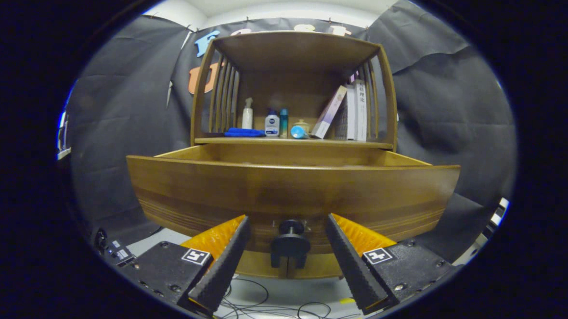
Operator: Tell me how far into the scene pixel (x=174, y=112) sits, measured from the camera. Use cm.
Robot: 89.5
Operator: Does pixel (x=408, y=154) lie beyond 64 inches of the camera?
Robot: No.
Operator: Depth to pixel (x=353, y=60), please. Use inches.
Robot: 17.4
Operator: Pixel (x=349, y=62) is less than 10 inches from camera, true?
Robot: No.
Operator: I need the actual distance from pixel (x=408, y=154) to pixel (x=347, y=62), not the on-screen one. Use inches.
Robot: 29.3
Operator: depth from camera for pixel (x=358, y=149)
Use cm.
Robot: 37.8
